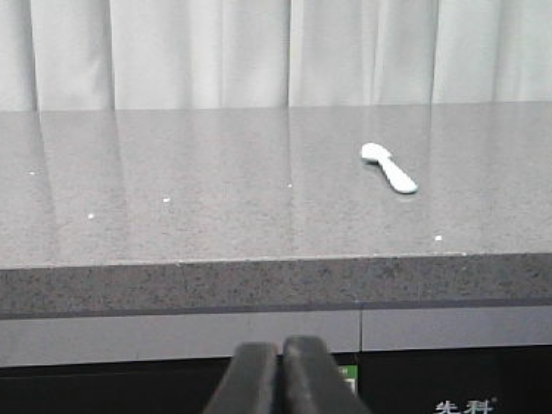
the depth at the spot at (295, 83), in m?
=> 1.148 m
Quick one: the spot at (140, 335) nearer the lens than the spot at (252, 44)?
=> yes
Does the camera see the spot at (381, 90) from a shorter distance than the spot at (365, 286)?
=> no
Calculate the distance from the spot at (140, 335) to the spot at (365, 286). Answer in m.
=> 0.179 m
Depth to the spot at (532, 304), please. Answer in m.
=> 0.581 m
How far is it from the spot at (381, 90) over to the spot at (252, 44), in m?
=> 0.216 m
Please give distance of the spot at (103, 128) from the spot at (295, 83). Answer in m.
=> 0.310 m
